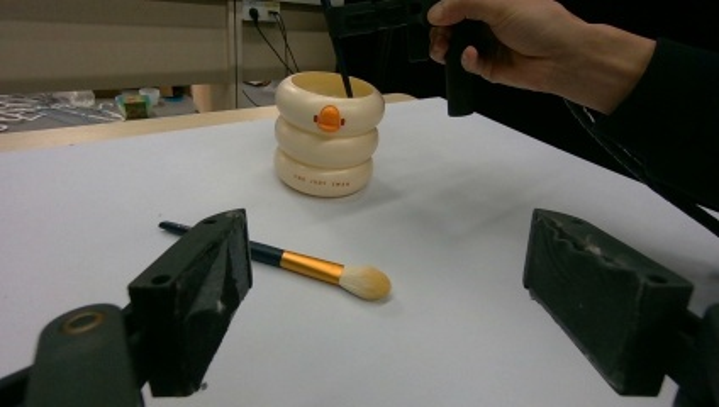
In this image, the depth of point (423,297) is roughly 27 cm.
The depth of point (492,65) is 30 cm.
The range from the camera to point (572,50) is 28 cm.
